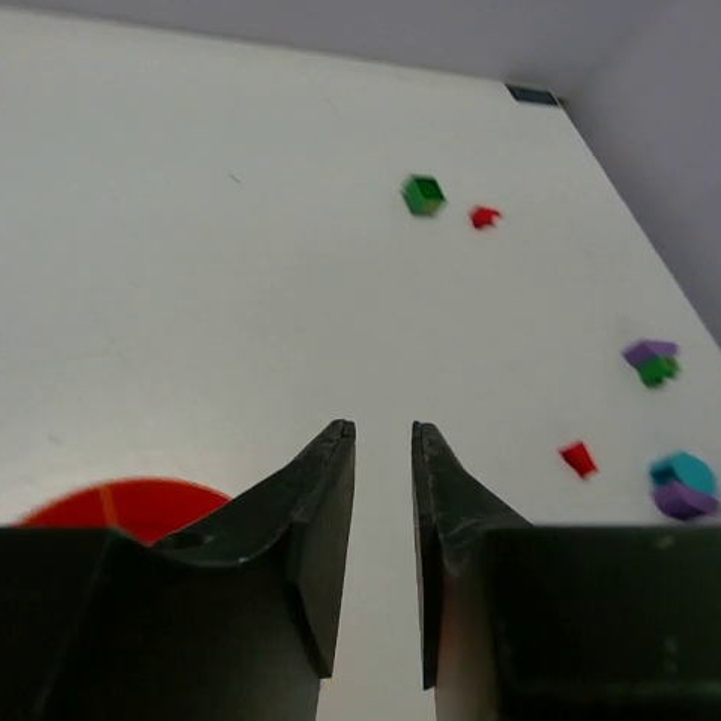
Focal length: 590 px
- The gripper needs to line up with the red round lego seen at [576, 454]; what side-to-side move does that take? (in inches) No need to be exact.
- 6 in to the right
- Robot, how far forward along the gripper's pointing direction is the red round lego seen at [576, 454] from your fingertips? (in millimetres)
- 198 mm
